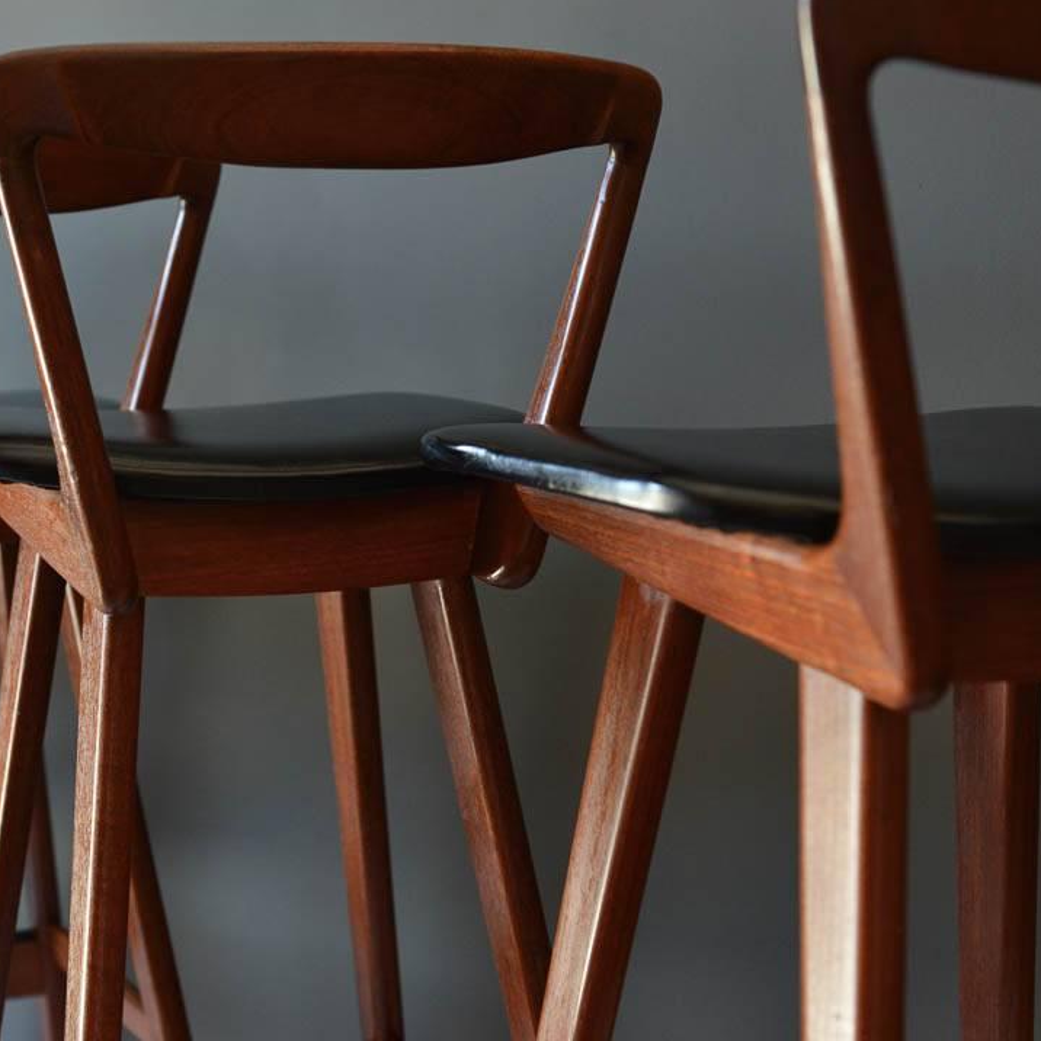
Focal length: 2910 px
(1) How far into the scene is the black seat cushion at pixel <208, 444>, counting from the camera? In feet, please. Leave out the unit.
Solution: 5.9
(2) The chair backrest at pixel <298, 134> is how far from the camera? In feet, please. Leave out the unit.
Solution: 5.4
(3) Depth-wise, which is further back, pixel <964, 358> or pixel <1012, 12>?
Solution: pixel <964, 358>
